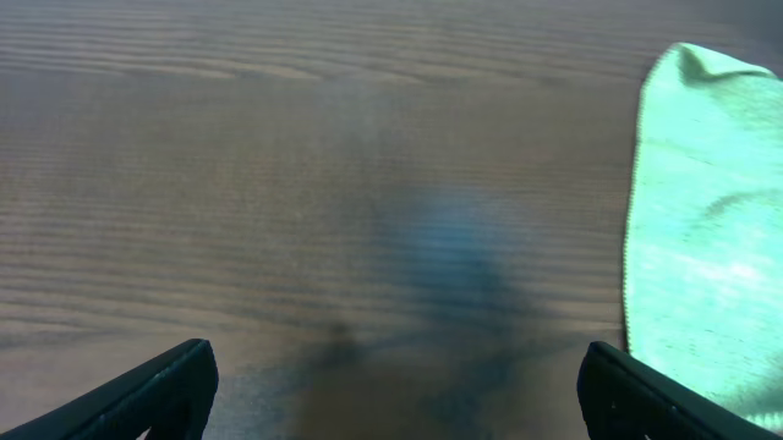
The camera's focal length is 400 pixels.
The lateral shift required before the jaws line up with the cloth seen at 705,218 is 0.184 meters right.
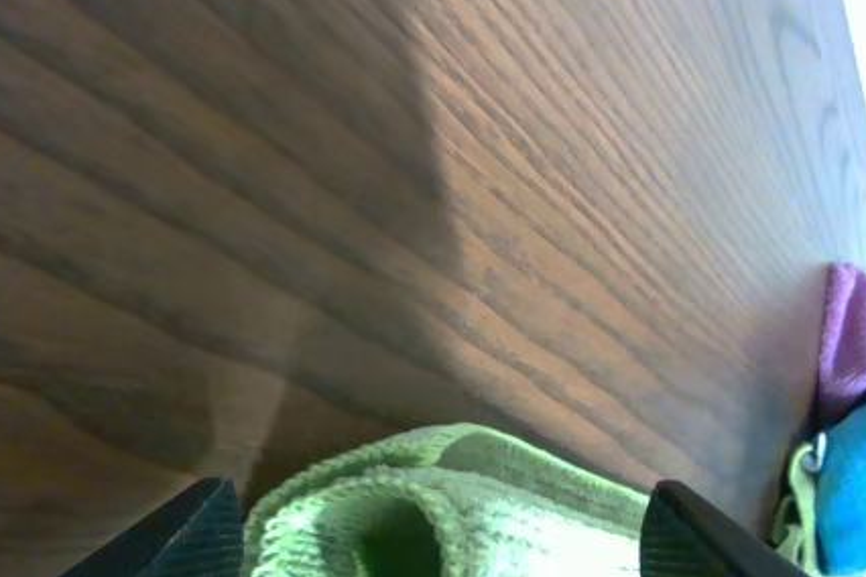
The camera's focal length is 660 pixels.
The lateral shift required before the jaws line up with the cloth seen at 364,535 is 0.012 meters left.
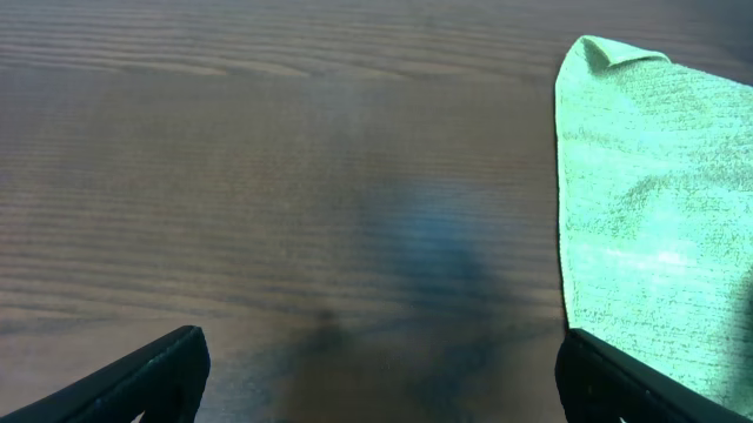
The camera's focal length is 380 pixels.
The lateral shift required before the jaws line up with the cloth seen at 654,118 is 0.199 meters right.
